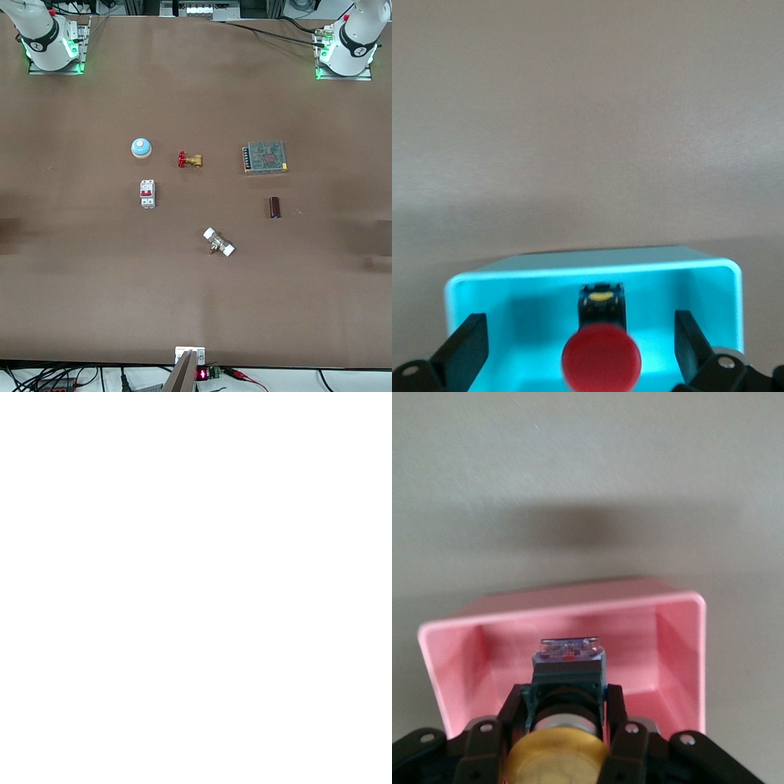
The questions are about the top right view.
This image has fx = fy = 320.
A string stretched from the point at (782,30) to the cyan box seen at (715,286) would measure 17.6 cm.
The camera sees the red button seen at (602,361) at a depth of 14.0 cm.
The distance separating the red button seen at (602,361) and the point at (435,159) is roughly 16.8 cm.
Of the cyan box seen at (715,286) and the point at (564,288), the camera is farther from the point at (564,288).
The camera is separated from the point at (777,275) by 21.3 cm.
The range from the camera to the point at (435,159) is 22.0 cm.
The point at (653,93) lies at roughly 21.2 cm from the camera.
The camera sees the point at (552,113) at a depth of 21.5 cm.
